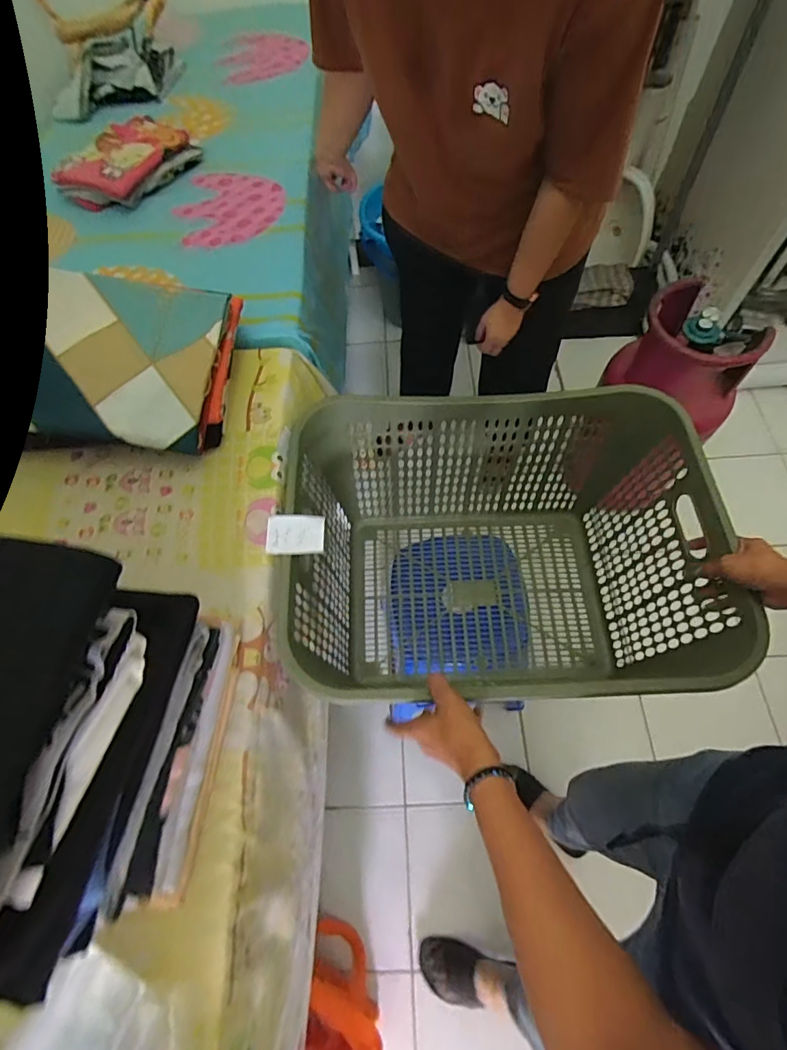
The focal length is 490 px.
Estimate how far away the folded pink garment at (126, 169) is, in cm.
96.3
